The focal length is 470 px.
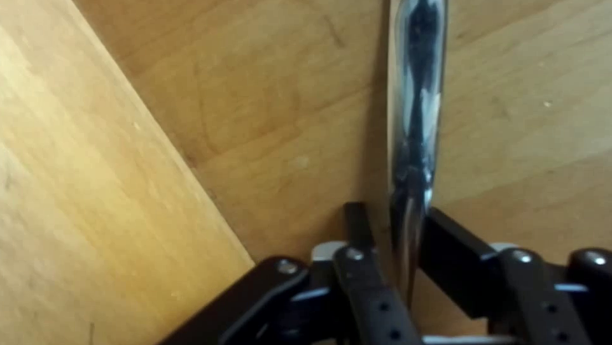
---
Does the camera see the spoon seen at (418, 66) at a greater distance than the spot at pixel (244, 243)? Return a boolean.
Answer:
false
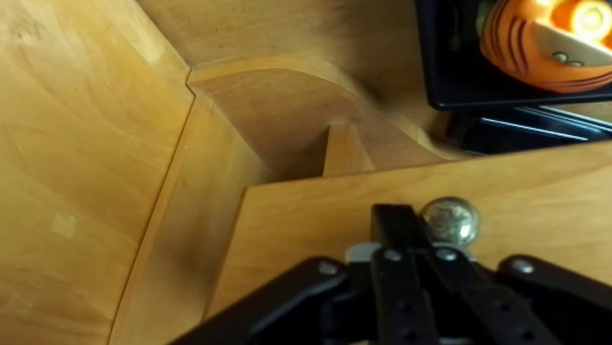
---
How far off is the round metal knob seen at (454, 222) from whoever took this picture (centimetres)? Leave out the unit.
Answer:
16.3
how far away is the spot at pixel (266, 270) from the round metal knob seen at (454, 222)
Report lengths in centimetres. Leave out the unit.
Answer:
7.5
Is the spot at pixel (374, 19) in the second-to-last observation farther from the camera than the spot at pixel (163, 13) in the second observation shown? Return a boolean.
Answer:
false
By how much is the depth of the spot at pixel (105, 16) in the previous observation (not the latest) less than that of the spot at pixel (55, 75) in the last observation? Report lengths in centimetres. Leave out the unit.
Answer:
11.8
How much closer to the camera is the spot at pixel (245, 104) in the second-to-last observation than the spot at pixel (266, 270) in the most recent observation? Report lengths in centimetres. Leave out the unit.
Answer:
3.2
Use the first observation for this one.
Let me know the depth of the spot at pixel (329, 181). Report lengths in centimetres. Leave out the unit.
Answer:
16.4
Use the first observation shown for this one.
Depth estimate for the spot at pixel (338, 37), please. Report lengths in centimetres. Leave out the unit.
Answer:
14.1
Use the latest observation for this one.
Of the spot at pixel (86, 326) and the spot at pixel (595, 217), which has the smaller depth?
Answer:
spot at pixel (595, 217)
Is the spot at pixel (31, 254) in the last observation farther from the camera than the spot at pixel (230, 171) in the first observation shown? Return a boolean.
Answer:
true
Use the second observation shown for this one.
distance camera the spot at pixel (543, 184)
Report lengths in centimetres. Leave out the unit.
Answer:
16.9
